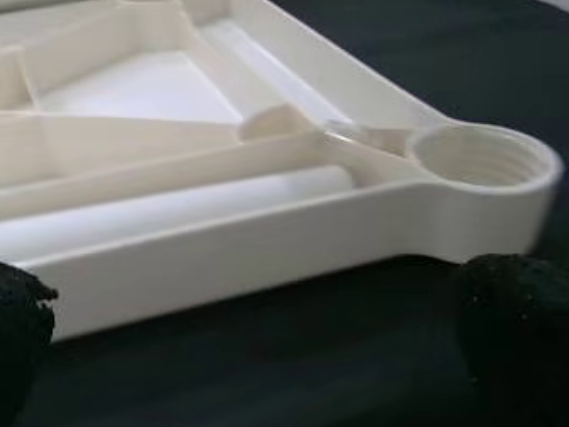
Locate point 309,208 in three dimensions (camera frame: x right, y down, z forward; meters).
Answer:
(0.008, -0.001, 0.226)

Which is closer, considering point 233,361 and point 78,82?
point 233,361

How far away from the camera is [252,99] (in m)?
0.355

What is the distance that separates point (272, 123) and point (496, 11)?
320 millimetres

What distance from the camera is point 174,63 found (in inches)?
16.30

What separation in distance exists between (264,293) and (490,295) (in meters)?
0.154

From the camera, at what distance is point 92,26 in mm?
417

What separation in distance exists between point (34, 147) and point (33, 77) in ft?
0.356

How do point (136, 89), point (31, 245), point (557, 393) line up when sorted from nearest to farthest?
point (557, 393)
point (31, 245)
point (136, 89)

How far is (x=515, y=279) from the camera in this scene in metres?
0.088

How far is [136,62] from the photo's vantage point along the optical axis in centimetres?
41.1

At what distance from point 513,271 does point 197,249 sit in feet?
0.449

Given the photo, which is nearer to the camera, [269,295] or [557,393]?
[557,393]

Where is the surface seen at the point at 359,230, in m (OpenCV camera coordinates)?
(0.024, 0.006, 0.237)

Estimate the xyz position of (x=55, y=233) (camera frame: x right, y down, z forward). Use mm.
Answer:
(-72, 7, 213)

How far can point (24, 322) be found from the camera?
3.46 inches

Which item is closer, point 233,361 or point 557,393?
point 557,393

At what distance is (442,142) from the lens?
10.43 inches

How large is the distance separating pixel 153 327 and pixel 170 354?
13 millimetres

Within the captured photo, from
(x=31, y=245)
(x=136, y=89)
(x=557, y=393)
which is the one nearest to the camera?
(x=557, y=393)

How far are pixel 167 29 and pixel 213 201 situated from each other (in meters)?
0.241

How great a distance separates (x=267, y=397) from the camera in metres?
0.206

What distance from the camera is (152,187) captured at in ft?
0.800
